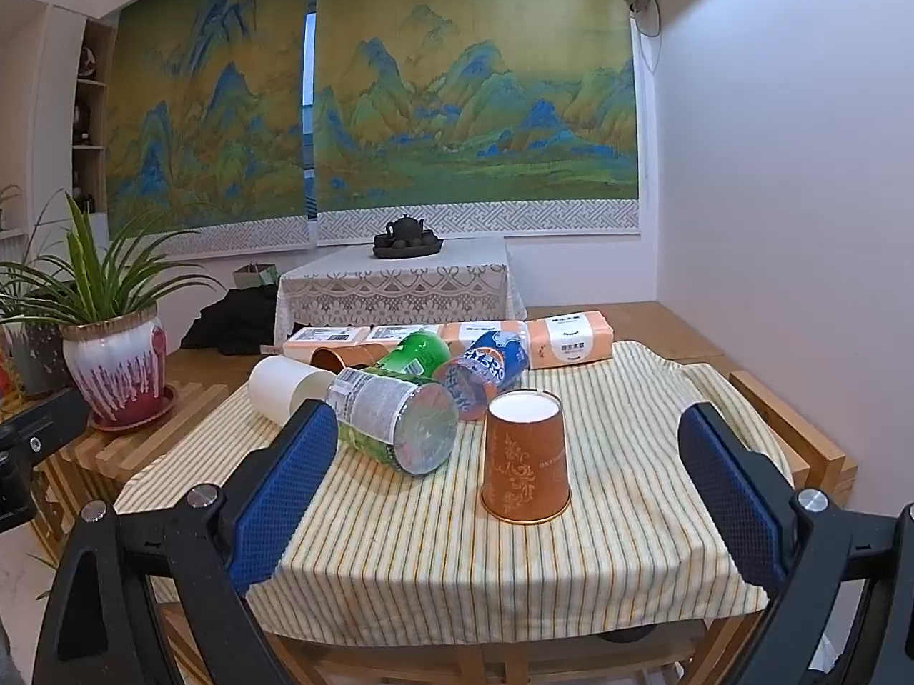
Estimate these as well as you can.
What's the as-the-crow-flies distance from the striped tablecloth @ 504,565 to the object @ 394,418? Use a full sentence. Measured point to point, the striped tablecloth @ 504,565 and the object @ 394,418 are 139 millimeters apart.
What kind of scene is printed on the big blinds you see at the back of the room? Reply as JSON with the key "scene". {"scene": "mountain landscape"}
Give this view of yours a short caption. Cups and bottles before a robot gripper
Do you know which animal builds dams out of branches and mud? The beaver
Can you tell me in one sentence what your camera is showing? My open gripper faces a cloth-covered table holding cups, plastic bottles and orange-and-white packs, with a potted plant to the left and landscape-painted blinds behind.
